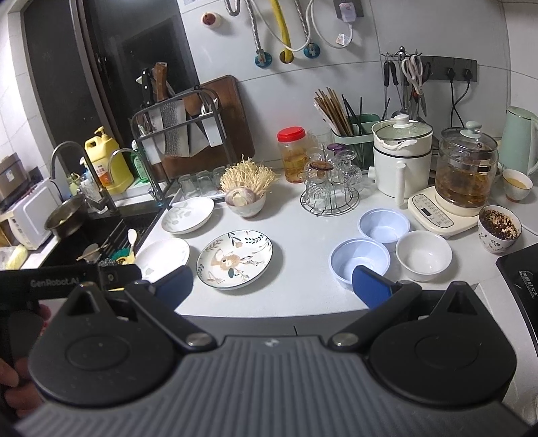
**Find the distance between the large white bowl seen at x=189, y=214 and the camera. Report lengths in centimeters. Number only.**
79.9

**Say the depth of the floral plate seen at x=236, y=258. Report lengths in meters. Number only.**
0.576

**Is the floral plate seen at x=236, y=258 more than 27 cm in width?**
Nope

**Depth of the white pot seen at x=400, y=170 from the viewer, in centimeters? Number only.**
52.5

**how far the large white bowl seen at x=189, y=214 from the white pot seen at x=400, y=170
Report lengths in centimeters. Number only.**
64.8

